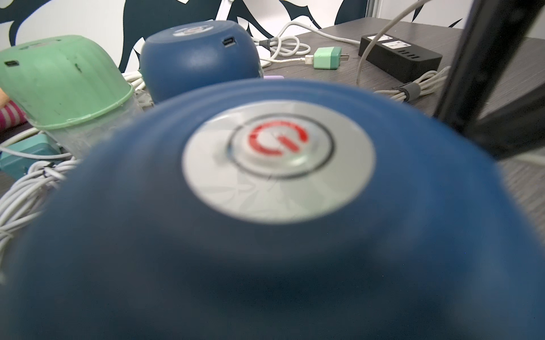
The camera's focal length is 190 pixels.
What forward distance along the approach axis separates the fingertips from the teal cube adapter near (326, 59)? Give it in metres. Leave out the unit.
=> 0.327
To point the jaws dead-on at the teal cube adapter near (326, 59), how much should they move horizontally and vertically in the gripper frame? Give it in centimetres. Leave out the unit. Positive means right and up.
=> +9.0, +9.0
